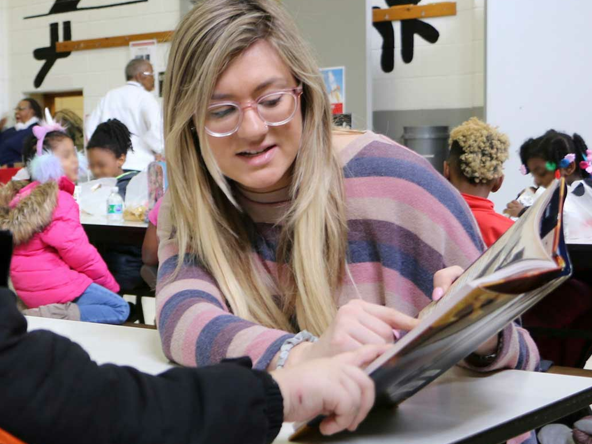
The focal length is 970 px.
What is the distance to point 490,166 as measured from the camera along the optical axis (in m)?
3.32

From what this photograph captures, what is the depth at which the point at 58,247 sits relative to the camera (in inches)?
136

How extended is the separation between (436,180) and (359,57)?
5275 millimetres

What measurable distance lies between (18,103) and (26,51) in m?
0.48

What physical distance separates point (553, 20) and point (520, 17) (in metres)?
0.20

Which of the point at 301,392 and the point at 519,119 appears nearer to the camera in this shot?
the point at 301,392

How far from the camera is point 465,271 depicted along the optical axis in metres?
1.08

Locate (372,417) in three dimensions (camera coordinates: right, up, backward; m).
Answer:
(0.08, -0.20, -0.99)

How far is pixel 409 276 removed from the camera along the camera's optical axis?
4.24ft

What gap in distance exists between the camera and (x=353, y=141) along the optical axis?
1389 mm

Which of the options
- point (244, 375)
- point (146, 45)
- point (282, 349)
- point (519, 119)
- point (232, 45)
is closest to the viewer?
point (244, 375)

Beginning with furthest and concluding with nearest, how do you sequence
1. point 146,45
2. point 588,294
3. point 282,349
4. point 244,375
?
point 146,45, point 588,294, point 282,349, point 244,375

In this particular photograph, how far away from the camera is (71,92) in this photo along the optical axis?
28.2 feet

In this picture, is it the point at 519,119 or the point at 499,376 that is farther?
the point at 519,119

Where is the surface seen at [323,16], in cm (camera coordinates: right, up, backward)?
(18, 138, -659)

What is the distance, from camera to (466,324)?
2.67ft

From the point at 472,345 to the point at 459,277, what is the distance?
0.12 m

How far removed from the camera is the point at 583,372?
8.93ft

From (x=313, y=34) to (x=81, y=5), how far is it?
2.65 metres

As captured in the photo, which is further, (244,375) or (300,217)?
(300,217)

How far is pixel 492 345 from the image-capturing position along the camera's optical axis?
1170 mm

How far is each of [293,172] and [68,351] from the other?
0.70 m

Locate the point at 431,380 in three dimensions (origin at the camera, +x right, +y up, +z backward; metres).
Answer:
(0.14, -0.16, -1.00)
